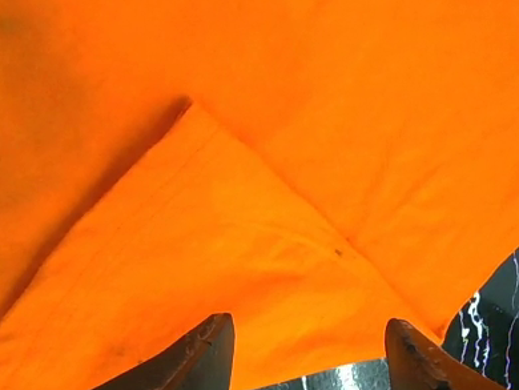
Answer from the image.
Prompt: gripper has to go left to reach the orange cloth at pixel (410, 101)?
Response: no

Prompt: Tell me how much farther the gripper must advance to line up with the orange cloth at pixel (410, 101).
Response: 149 mm

